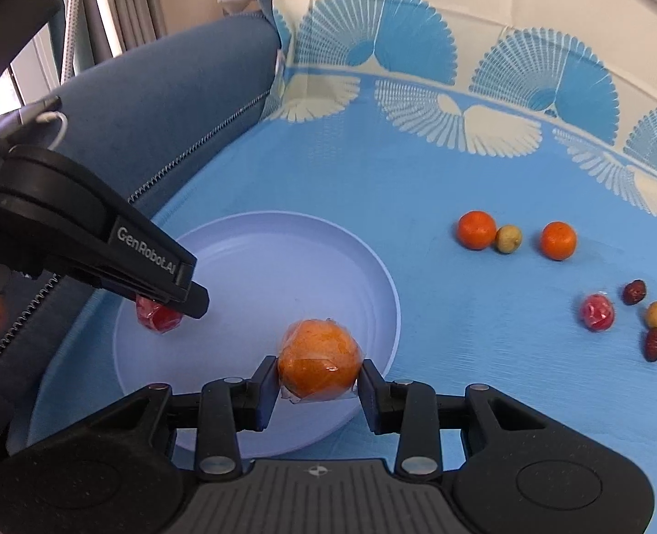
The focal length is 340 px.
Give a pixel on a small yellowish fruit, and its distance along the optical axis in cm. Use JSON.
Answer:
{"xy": [508, 238], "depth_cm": 28.4}

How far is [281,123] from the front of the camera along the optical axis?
0.468 m

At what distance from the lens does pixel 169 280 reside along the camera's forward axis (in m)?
0.103

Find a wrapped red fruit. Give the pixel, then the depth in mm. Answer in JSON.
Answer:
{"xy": [598, 312], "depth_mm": 218}

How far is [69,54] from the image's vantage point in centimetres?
43.6

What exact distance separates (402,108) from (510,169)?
0.195m

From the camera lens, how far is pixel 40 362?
18.9 centimetres

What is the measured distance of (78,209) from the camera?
0.225ft

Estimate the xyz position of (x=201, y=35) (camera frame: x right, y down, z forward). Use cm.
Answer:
(-18.3, -34.5, 39.6)

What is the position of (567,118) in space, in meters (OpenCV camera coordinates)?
(0.401, -0.255, 0.432)

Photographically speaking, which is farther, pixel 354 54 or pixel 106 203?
pixel 354 54

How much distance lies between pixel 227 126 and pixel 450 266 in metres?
0.337

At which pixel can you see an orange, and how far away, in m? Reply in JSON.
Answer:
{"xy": [477, 229], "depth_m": 0.288}

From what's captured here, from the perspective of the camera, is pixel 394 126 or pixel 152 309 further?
pixel 394 126

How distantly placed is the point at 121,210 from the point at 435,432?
98mm

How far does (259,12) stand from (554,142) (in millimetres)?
562

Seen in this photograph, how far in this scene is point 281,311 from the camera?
248 mm

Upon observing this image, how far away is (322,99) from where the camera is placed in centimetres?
52.1

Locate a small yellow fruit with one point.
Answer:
(656, 314)

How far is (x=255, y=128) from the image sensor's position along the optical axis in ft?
1.502

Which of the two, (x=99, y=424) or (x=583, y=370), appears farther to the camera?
(x=583, y=370)
